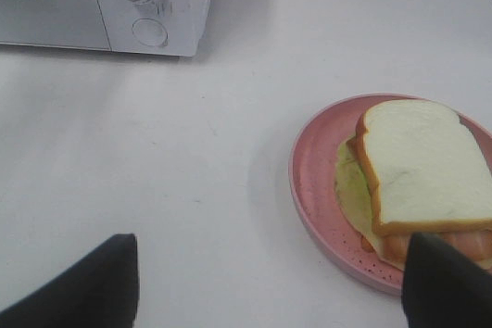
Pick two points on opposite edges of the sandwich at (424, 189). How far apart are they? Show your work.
True size ≈ 12.7 cm
Edges: (355, 227), (484, 158)
Size in the image = √((484 − 355)² + (227 − 158)²) = 146 px
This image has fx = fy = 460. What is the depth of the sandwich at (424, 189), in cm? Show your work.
Distance = focal length × true size / size in the image = 460 × 12.7 / 146 = 40.0 cm
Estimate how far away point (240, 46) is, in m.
0.554
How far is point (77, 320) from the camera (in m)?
0.084
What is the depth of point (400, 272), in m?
0.372
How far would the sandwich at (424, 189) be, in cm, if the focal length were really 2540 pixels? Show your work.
Distance = focal length × true size / size in the image = 2540 × 12.7 / 146 = 220.9 cm
